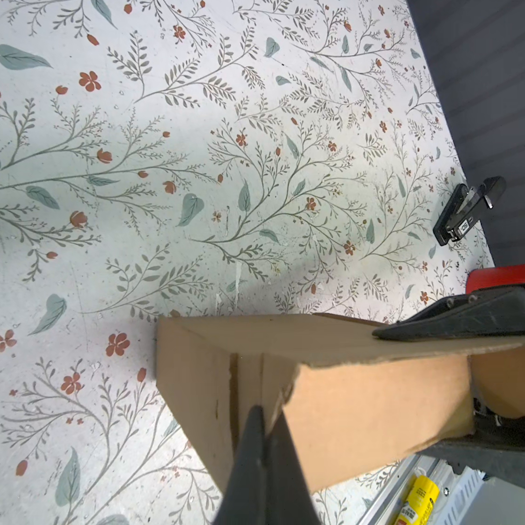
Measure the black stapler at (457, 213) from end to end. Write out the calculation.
True size ≈ 14.7 cm
Edge pixels: (435, 236), (495, 176)
Size in pixels = √((495 − 435)² + (236 − 176)²) = 85 px
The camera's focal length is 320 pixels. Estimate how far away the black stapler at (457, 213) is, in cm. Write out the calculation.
Depth = focal length × true size / size in pixels = 320 × 14.7 / 85 = 55.3 cm
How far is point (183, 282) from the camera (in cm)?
27.2
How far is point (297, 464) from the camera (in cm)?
7.2
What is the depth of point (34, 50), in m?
0.238
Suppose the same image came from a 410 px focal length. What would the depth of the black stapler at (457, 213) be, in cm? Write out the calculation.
Depth = focal length × true size / size in pixels = 410 × 14.7 / 85 = 70.9 cm
